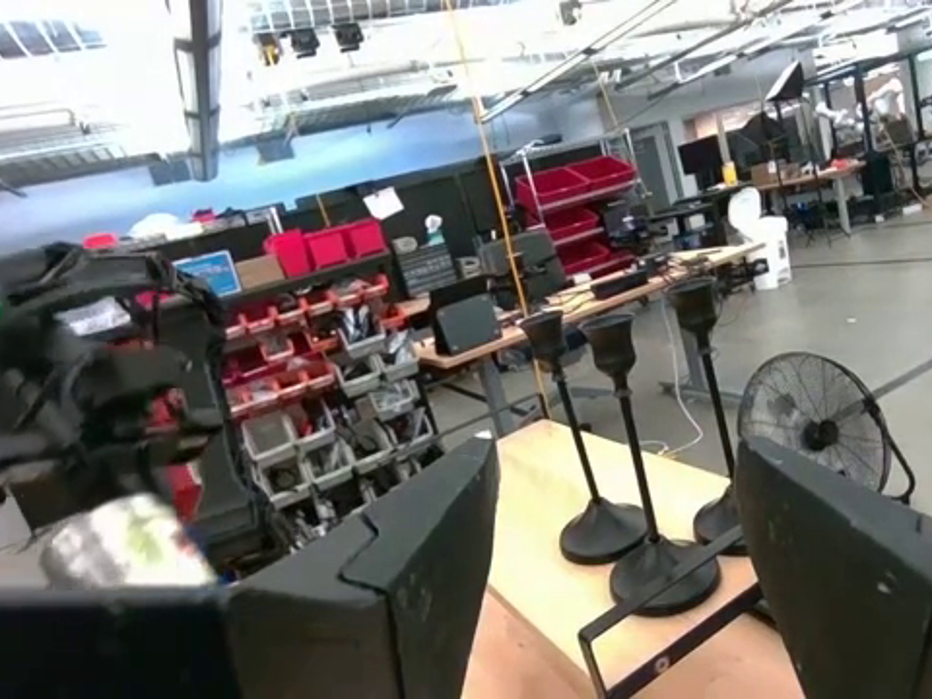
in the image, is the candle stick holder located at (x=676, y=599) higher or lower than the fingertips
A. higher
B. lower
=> B
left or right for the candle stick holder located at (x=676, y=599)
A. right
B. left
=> A
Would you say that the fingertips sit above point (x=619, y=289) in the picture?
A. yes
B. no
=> B
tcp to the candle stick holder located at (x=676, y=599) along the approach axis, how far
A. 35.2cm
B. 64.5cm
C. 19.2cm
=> C
